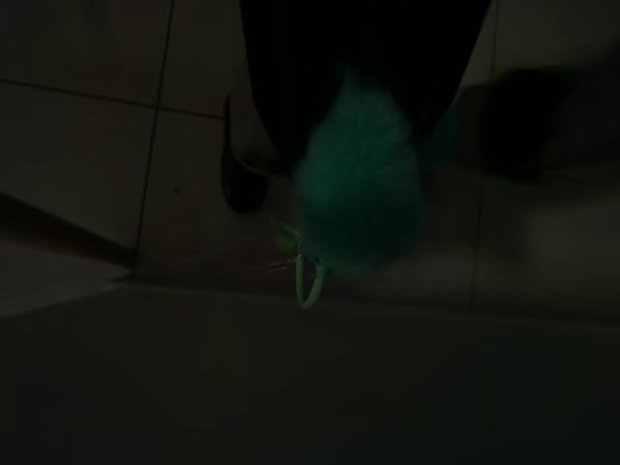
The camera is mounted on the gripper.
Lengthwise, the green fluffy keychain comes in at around 4cm.
